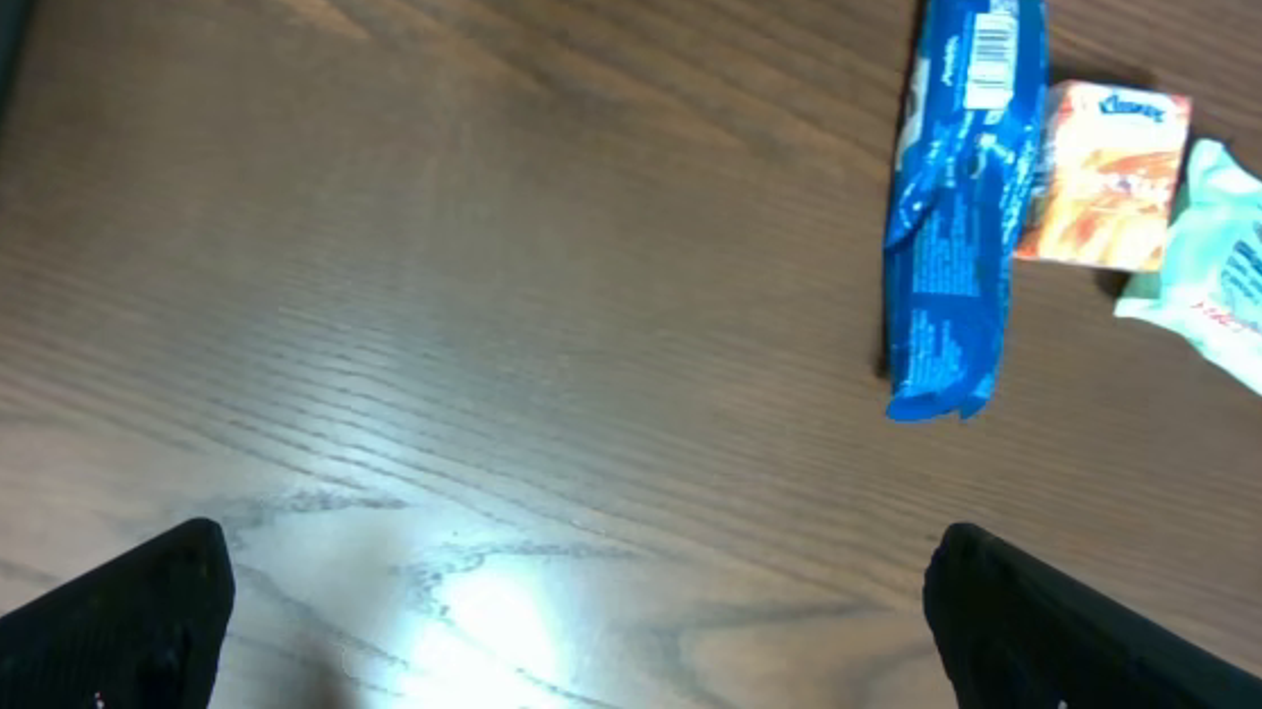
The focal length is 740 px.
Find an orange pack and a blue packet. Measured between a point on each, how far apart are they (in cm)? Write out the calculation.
Orange pack: pixel (1102, 175), depth ~ 29.8 cm
Blue packet: pixel (952, 200), depth ~ 30.1 cm
Gap in the image plane ~ 6.1 cm
Depth gap = 30.1 - 29.8 = 0.3 cm
Distance = sqrt(gap in the image plane**2 + depth gap**2) = sqrt(6.1**2 + 0.3**2) = 6.1 cm
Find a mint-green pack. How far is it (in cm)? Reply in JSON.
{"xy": [1238, 279], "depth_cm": 30.6}
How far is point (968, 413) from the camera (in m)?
0.314
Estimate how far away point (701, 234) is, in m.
0.315
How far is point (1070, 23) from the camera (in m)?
0.320
